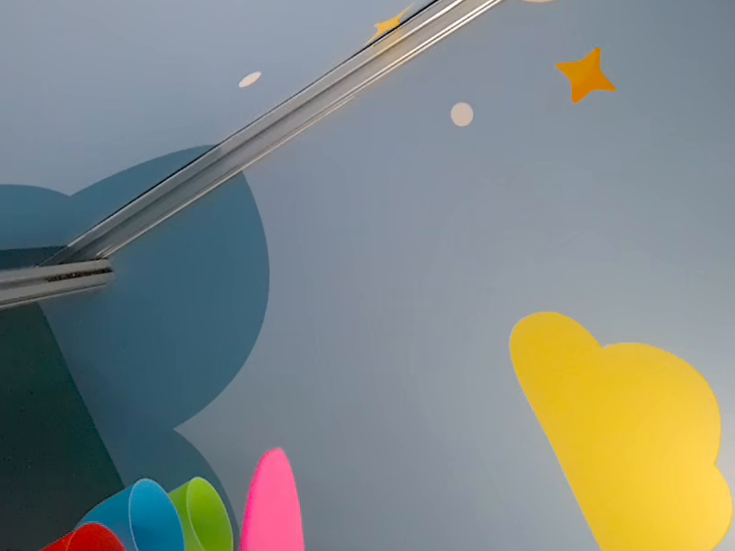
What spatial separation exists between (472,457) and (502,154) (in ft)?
1.10

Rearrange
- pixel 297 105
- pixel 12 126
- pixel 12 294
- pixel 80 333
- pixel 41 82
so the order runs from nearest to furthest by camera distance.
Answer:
pixel 41 82 → pixel 12 126 → pixel 12 294 → pixel 297 105 → pixel 80 333

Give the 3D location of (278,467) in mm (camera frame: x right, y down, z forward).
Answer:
(-20, 38, 129)

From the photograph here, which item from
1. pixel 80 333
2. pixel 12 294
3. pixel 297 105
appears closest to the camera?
pixel 12 294

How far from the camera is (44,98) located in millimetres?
372

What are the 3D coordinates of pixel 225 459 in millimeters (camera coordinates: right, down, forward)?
(-195, 231, 803)

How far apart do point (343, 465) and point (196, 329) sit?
9.77 inches

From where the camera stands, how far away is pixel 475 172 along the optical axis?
757 millimetres

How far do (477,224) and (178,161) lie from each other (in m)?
0.36

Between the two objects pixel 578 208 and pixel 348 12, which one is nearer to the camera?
pixel 348 12

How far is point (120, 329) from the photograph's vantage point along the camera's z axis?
791 millimetres

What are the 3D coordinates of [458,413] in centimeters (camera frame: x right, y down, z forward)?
(9.8, 15.6, 78.5)

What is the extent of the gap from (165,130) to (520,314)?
45.4 centimetres

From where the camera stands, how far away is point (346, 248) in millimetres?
771

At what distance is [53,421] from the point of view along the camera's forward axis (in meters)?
0.67

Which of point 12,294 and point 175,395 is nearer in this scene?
point 12,294

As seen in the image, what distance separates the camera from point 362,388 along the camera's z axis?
0.79m

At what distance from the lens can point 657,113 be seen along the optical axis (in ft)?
2.45

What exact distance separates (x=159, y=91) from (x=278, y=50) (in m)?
0.13

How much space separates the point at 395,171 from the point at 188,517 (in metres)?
0.43

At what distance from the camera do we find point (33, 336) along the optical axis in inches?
27.40

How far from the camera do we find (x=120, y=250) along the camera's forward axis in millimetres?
780

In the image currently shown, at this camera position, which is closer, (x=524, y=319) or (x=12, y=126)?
(x=12, y=126)
